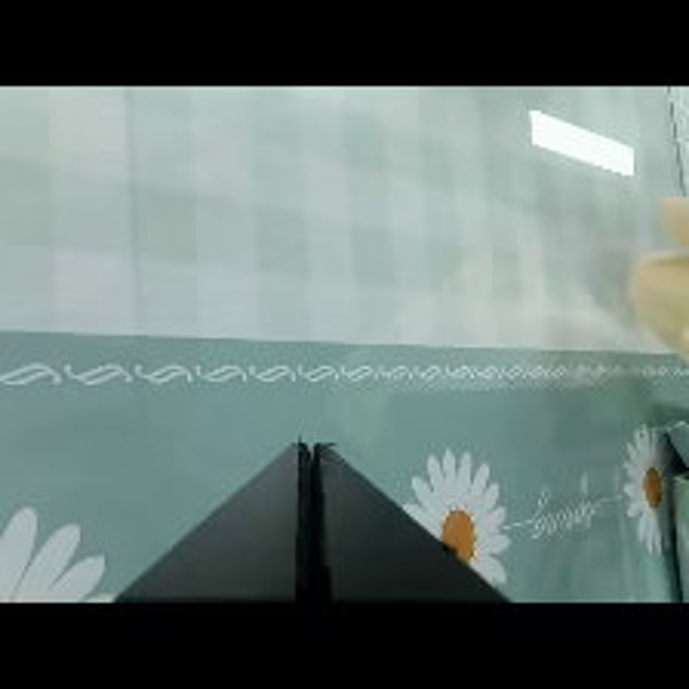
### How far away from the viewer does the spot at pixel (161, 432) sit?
about 14.3 inches

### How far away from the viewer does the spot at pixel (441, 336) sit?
about 20.7 inches

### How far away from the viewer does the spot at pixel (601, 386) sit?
about 26.8 inches

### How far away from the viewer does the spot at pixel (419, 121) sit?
about 21.2 inches

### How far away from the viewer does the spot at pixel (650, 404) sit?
about 29.4 inches

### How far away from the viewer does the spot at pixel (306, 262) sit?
about 17.5 inches

